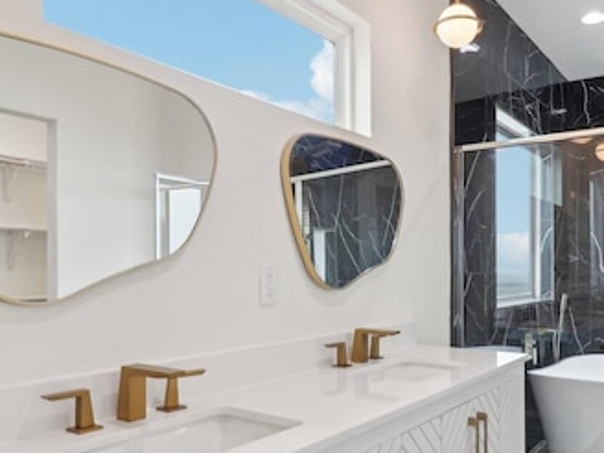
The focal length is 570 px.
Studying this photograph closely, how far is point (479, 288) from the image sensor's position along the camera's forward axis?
2709 millimetres

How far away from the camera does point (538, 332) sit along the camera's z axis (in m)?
2.62

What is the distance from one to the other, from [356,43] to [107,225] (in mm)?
1282

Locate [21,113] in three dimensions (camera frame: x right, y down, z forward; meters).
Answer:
(-0.56, -0.22, 1.26)

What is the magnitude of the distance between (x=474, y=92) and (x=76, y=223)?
2.15 meters

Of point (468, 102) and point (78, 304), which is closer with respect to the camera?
point (78, 304)

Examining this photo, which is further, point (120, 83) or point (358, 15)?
point (358, 15)

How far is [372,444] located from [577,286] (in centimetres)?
180

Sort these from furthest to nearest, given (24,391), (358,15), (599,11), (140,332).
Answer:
1. (599,11)
2. (358,15)
3. (140,332)
4. (24,391)

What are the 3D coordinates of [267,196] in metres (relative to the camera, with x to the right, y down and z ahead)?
(-0.09, -0.09, 1.74)

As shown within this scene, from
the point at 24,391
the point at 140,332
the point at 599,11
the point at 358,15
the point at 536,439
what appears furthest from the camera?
the point at 599,11

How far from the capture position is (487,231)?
2.74m

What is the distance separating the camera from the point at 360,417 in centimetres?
122

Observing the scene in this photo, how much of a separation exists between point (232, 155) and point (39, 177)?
521 mm

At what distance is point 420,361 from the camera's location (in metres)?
1.98

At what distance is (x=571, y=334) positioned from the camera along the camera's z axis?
8.36 ft

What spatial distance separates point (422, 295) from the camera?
2.44 meters

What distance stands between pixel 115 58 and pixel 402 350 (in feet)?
4.68

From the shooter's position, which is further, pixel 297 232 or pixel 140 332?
pixel 297 232

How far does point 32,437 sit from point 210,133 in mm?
830

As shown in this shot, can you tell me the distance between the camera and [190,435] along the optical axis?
4.30 ft

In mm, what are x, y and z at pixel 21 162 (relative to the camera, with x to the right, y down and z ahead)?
(-554, -122, 1252)

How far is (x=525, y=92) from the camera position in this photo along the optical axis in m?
3.44
